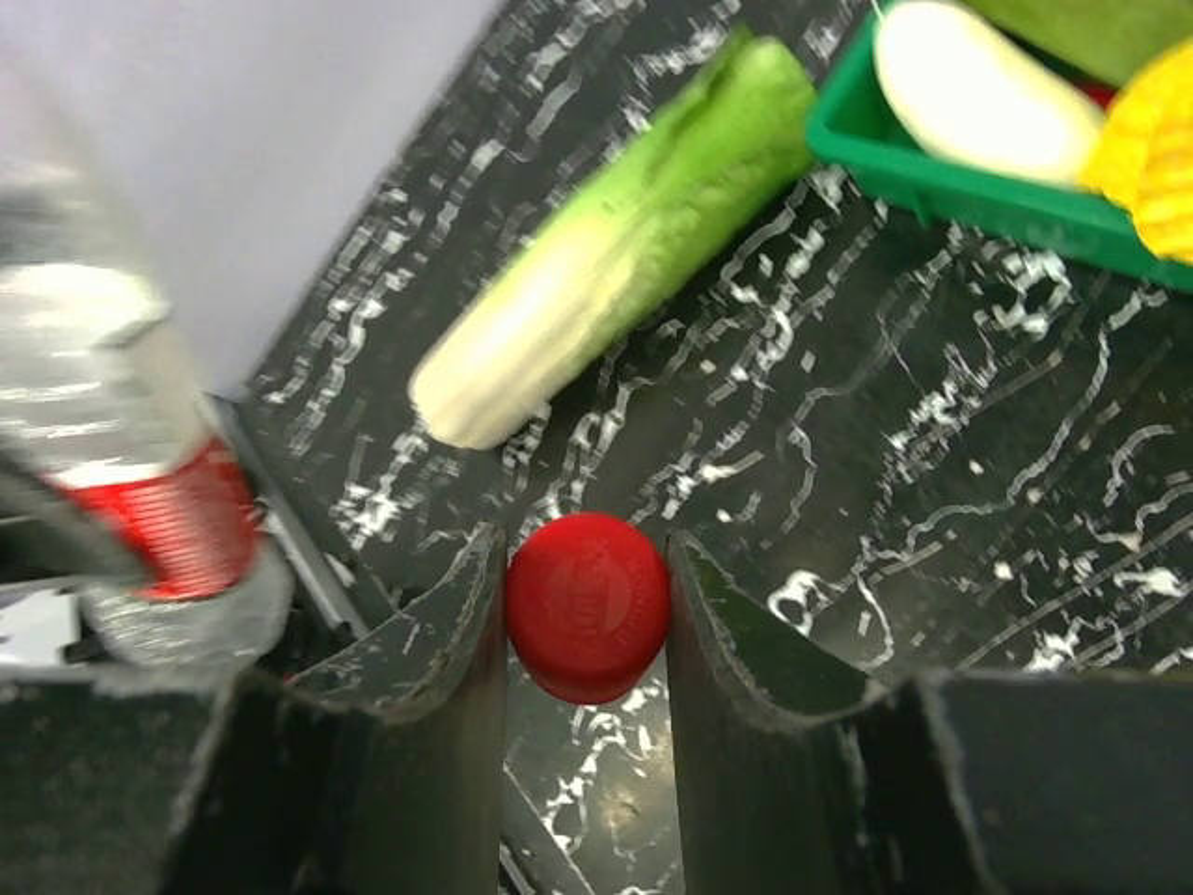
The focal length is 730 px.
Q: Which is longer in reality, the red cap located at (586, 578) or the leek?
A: The leek.
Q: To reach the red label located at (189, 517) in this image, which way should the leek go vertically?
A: Down.
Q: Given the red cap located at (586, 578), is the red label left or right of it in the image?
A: Left.
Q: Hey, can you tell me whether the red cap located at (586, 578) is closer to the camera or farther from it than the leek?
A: Closer.
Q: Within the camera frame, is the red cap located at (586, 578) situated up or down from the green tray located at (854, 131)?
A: Down.
